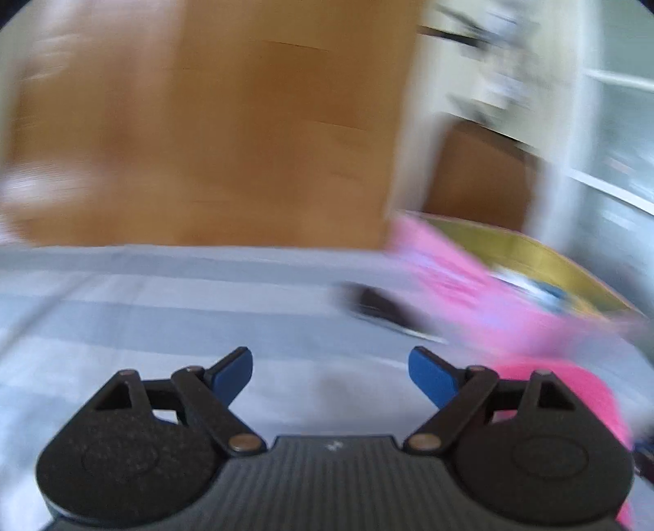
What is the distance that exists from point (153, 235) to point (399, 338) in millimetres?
377

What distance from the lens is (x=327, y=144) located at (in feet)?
1.366

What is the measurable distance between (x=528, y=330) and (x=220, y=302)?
30.9 cm

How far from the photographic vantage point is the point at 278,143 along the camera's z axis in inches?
15.93

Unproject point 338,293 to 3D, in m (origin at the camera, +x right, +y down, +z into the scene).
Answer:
(0.003, 0.017, 0.337)

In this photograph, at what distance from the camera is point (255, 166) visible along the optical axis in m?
0.413

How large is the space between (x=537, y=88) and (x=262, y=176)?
1.724 metres

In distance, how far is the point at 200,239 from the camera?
423mm

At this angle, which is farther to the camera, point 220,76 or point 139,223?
point 139,223

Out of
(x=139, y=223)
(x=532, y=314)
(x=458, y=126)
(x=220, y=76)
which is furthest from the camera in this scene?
(x=458, y=126)

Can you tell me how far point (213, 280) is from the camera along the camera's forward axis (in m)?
0.311

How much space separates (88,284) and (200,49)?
35.4 centimetres

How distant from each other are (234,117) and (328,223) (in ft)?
0.714

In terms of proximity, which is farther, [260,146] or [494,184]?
[494,184]

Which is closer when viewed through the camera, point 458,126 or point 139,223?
point 139,223

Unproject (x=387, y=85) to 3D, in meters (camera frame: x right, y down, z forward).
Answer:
(0.076, -0.284, 0.381)

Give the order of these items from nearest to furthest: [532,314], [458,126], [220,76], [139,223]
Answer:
[532,314] → [220,76] → [139,223] → [458,126]

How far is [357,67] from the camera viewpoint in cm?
36.2

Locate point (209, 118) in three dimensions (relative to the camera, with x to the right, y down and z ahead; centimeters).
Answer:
(-18.3, -23.2, 37.1)

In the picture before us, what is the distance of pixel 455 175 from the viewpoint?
62.1cm

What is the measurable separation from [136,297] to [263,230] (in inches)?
9.05

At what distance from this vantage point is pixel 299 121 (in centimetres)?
39.4

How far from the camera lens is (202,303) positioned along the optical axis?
0.268 meters
